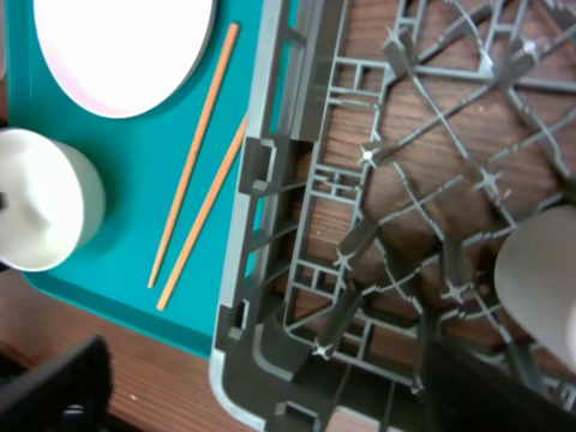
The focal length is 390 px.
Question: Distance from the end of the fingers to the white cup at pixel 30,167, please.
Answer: approximately 0.351 meters

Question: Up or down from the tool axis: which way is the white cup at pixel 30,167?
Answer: down

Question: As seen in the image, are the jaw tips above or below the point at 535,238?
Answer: below

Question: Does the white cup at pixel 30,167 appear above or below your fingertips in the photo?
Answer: above

